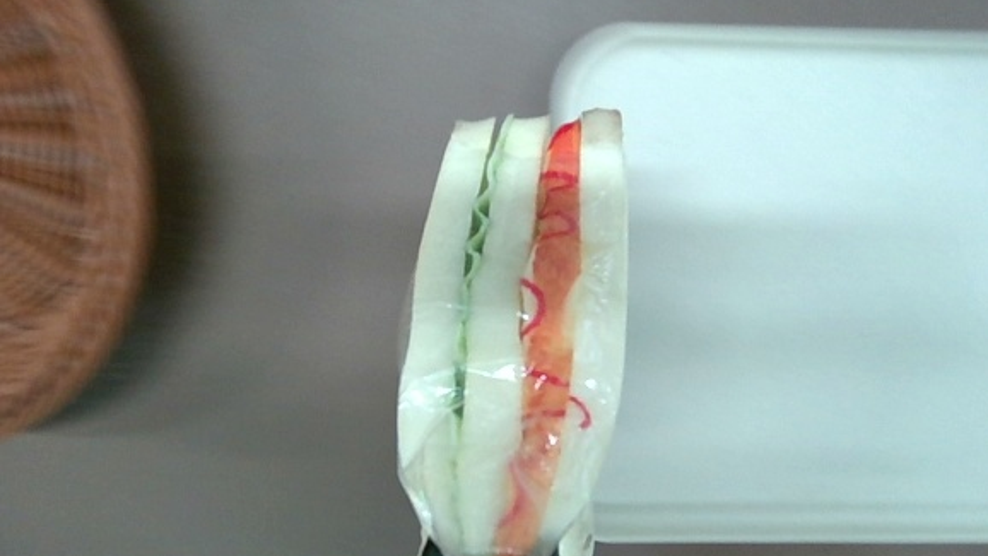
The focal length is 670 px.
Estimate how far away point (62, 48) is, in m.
0.241
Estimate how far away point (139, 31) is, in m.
0.292
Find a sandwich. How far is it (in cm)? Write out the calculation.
Location: (515, 343)
Opposite edges: (399, 404), (614, 420)
Size in pixels = sqrt((614 - 399)**2 + (420 - 404)**2) = 216 px
Actual size ~ 4.4 cm
Depth = focal length * actual size / size in pixels = 670 * 4.4 / 216 = 13.6 cm
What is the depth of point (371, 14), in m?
0.293
